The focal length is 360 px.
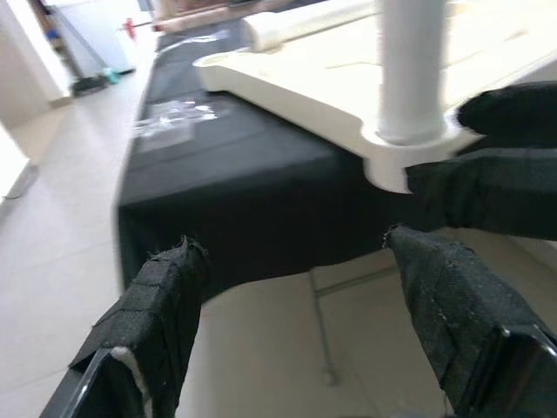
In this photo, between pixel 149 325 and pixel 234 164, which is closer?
pixel 149 325

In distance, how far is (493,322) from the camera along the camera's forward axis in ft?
0.198

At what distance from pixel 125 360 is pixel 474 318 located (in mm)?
63

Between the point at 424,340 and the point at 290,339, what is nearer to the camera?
the point at 424,340

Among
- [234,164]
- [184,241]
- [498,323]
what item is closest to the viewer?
[498,323]

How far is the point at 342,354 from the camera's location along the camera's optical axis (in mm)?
785

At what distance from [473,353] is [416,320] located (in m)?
0.022

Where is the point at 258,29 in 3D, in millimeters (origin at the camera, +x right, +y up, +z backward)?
(-36, 272, -528)

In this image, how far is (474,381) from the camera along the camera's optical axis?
0.063m

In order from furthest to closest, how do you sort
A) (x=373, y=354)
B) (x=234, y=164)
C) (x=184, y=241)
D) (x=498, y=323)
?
(x=373, y=354) > (x=234, y=164) > (x=184, y=241) > (x=498, y=323)

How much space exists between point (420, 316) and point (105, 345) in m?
0.067

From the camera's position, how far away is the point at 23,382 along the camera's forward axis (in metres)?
0.818

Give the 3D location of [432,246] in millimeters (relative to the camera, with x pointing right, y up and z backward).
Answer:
(35, -9, -82)

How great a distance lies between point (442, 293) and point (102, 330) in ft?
0.222

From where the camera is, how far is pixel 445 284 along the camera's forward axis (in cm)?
7.4

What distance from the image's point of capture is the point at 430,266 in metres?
0.080

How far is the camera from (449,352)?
70 mm

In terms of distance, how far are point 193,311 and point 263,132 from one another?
296 millimetres

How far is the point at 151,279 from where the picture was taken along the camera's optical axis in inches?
3.04

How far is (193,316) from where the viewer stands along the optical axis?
8.9cm

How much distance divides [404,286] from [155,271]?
6.4cm

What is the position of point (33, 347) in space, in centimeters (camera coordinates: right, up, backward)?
(-61.2, -34.0, -85.7)

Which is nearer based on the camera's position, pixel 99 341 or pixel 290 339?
pixel 99 341
